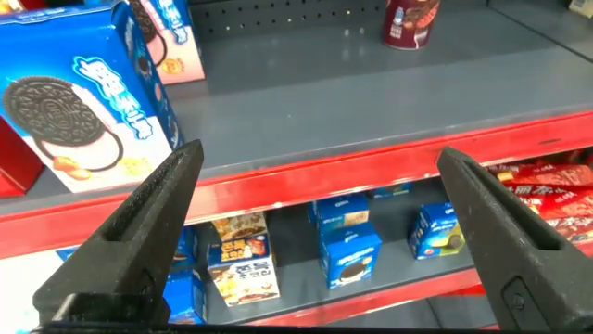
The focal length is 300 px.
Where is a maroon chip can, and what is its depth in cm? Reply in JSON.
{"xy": [410, 14], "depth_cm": 37.6}
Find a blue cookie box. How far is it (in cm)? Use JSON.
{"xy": [334, 207], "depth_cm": 56.8}
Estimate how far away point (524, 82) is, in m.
0.341
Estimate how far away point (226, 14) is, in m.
0.436
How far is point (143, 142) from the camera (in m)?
0.244
